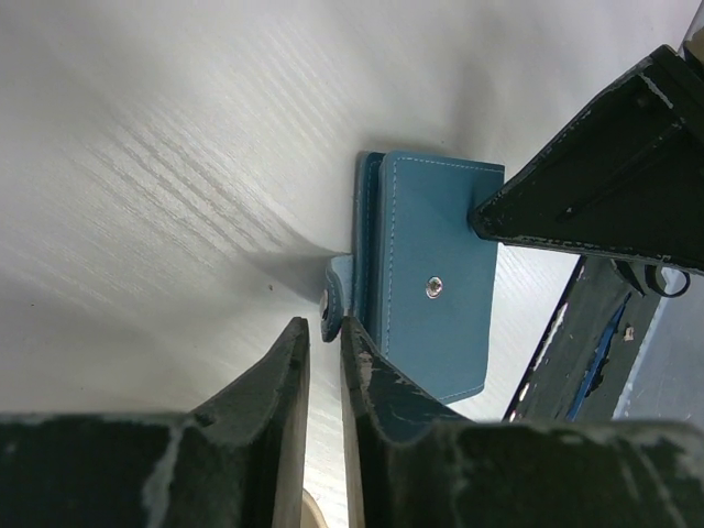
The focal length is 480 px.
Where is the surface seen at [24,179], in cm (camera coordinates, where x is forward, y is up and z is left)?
(12.0, 2.2, 8.6)

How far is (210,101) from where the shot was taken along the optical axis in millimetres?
148

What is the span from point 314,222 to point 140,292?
0.066 metres

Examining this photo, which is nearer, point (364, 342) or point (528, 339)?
point (364, 342)

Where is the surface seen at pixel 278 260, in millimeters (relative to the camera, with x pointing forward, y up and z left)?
(171, 1, 27)

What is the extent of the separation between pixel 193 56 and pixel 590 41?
0.774 ft

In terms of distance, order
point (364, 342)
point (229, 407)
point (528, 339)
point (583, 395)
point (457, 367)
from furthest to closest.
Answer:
point (583, 395)
point (528, 339)
point (457, 367)
point (364, 342)
point (229, 407)

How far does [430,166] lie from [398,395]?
0.117m

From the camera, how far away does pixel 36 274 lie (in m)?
0.125

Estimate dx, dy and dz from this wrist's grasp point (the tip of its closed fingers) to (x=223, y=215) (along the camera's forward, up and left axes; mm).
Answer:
(6, 35, 33)

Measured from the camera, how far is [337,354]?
0.633 ft

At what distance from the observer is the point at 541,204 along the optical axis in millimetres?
180

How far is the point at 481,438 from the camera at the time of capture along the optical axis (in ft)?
0.107

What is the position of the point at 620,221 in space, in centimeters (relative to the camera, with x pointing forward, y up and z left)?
(16.2, 1.4, -9.0)

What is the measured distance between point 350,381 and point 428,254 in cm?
10.3

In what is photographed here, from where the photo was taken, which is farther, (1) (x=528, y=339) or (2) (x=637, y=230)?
(1) (x=528, y=339)

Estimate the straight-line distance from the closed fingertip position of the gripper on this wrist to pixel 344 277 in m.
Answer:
0.036

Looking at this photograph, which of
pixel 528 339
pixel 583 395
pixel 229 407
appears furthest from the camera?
pixel 583 395

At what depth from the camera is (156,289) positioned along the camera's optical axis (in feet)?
0.476

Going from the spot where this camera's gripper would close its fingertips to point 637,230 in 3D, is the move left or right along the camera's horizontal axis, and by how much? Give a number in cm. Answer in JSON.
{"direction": "right", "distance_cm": 10.3}

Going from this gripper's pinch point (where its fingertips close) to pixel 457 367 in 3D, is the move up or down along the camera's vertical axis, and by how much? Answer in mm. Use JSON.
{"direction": "down", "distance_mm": 26}

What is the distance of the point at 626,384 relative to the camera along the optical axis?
35.7 centimetres

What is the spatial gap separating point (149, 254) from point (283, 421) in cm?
9.2

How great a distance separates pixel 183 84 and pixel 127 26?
0.021 m

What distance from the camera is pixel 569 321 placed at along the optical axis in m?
0.301

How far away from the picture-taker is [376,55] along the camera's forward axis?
0.606ft
